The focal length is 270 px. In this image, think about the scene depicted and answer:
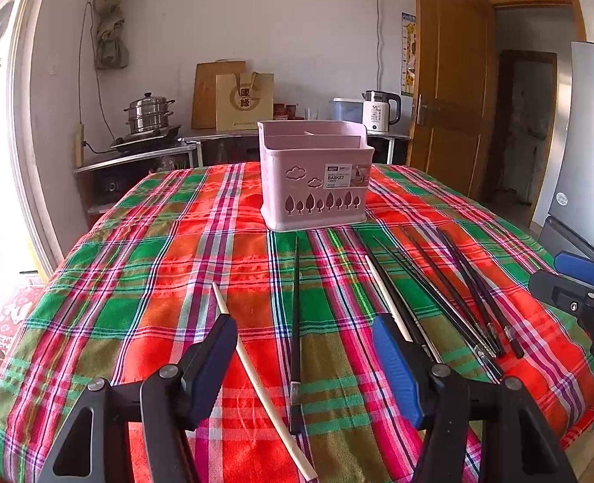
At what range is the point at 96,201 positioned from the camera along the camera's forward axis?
121.1 centimetres

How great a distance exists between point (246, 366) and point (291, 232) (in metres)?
0.205

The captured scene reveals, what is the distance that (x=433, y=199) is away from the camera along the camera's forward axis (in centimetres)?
47.9

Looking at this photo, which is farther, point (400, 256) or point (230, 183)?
point (230, 183)

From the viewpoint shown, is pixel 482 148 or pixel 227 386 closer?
pixel 227 386

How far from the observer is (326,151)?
1.040 feet

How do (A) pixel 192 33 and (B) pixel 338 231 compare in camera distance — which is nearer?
(B) pixel 338 231

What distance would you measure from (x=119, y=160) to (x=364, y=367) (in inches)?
54.10

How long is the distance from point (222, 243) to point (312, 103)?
1543 millimetres

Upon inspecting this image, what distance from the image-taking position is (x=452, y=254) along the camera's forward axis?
0.997 feet

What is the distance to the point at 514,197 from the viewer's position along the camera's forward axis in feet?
9.051

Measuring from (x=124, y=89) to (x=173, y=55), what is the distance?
389 mm

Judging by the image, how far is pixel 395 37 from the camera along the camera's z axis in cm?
137.4

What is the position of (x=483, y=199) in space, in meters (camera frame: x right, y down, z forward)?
(2.236, -0.524, 2.605)

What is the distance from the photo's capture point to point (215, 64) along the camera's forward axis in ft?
4.304

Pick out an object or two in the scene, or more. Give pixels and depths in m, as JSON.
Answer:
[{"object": "pale wooden chopstick", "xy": [257, 382], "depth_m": 0.160}, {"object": "plaid cloth", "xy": [158, 257], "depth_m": 0.288}, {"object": "pink basket", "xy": [314, 174], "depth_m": 0.331}, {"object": "single black chopstick", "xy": [295, 327], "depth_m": 0.210}]

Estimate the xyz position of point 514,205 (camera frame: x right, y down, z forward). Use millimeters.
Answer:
(2938, -520, 2681)

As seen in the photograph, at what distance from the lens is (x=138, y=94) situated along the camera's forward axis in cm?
129.7
